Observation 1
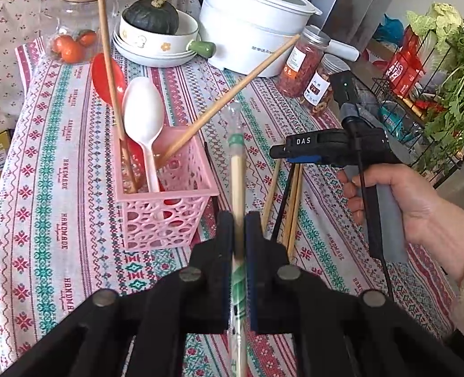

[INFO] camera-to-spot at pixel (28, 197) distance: 24.0 centimetres
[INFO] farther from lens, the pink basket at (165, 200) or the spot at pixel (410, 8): The spot at pixel (410, 8)
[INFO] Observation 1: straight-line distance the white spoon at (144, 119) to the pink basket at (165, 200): 6.5 centimetres
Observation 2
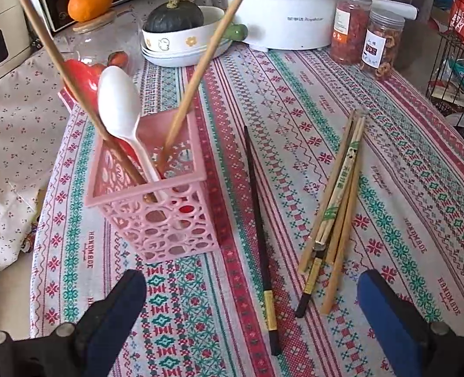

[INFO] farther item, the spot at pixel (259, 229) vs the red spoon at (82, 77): The spot at pixel (259, 229)
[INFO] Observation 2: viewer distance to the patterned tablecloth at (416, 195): 23.7 centimetres
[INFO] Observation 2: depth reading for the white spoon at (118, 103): 16.7 centimetres
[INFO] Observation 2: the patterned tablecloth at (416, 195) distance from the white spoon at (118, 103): 28.9 centimetres
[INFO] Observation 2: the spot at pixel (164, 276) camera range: 21.4 centimetres
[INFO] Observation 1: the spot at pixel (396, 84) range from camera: 51.5 centimetres
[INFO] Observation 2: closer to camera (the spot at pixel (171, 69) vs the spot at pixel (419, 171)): The spot at pixel (419, 171)
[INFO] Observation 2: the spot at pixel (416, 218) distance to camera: 22.1 centimetres
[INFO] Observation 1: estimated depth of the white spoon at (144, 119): 20.4 centimetres
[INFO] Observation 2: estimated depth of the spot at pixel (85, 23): 33.5 centimetres
